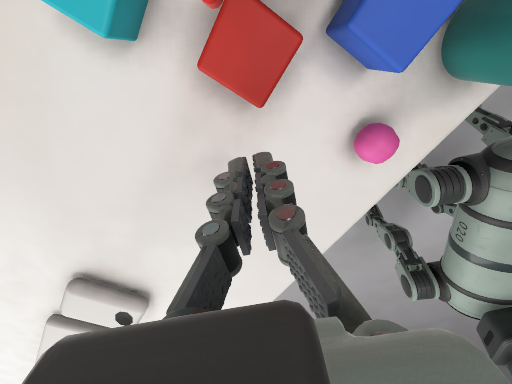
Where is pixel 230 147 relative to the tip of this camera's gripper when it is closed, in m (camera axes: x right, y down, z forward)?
(-0.028, -0.045, 0.117)

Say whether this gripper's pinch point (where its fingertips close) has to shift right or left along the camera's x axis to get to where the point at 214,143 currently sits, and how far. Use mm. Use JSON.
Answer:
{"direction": "left", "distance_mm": 46}

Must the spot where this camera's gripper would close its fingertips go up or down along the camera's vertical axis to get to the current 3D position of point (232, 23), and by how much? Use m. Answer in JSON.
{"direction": "up", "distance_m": 0.109}

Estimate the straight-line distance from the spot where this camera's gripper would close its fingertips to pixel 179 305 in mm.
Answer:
93

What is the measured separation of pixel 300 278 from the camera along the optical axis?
0.08 meters

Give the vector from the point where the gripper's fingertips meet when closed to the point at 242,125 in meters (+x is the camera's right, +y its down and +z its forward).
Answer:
(-0.013, -0.067, 0.104)

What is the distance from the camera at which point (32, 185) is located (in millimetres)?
285

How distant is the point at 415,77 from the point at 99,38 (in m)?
0.31

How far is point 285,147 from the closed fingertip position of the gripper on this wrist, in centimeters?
13.3

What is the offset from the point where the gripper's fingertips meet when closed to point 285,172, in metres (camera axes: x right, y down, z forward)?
(0.019, -0.004, -0.017)

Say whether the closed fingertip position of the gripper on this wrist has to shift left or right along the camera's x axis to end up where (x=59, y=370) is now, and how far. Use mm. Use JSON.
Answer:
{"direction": "left", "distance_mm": 18}

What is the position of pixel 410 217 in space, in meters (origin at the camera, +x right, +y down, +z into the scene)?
(0.908, 0.150, 1.336)

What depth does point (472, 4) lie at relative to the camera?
18.9 cm

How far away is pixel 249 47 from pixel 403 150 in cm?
22.1

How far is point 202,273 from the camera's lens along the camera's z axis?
3.07 inches

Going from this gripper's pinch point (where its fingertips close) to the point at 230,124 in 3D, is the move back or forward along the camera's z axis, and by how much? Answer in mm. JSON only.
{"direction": "forward", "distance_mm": 103}

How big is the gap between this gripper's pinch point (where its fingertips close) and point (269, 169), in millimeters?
22

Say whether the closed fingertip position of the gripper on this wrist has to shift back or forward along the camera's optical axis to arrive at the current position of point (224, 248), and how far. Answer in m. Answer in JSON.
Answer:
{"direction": "back", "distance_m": 0.056}

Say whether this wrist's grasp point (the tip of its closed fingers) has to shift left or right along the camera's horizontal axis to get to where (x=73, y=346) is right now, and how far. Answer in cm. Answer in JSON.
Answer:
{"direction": "left", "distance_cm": 1.8}

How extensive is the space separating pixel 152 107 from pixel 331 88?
18.9cm
